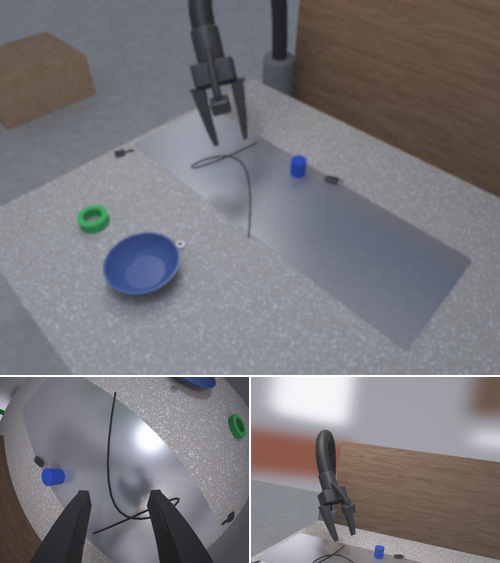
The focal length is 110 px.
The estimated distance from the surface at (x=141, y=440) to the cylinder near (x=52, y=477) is six inches.
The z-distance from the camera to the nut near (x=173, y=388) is six inches.
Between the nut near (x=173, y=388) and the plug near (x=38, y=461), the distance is thirteen inches.
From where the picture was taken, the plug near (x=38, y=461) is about seven inches away.
